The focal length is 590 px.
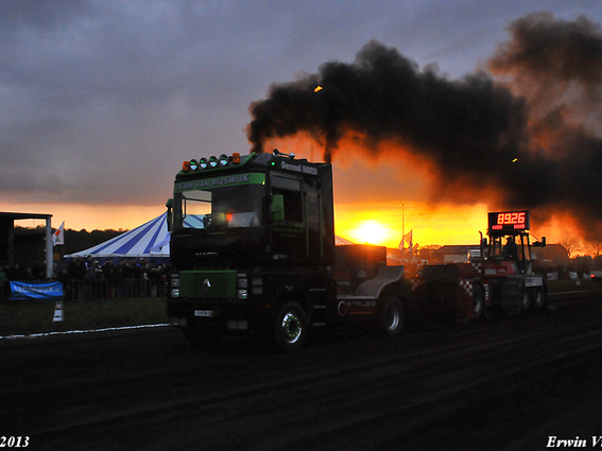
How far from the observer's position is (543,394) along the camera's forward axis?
6571mm

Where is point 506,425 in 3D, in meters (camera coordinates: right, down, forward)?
(1.86, 1.80, 5.35)

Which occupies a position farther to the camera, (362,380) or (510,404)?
(362,380)

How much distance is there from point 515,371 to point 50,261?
718 inches

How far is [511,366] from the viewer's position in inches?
327

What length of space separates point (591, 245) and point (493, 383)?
224 ft

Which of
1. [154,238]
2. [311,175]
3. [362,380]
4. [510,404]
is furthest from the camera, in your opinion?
[154,238]

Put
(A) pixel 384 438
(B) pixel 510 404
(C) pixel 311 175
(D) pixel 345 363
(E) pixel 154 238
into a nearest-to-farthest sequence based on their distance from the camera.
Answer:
(A) pixel 384 438, (B) pixel 510 404, (D) pixel 345 363, (C) pixel 311 175, (E) pixel 154 238

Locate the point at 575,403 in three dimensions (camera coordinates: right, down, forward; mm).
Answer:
(2833, 1838, 6127)

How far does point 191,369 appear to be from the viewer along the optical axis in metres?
8.19

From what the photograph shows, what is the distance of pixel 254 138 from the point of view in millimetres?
14808

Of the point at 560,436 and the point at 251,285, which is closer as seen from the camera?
the point at 560,436

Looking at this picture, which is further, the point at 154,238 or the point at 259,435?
the point at 154,238

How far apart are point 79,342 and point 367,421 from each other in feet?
24.7

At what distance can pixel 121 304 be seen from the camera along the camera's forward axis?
19.5 meters

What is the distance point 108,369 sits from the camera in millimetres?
8133

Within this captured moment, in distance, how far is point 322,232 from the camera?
10.3 m

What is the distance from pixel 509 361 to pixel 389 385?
2688 millimetres

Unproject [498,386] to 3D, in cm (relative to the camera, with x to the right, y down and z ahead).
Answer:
(232, 190, 698)

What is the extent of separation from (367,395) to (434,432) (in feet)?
4.77

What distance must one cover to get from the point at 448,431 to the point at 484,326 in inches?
371

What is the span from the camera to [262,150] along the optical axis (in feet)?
47.8

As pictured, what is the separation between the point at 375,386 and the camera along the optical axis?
274 inches
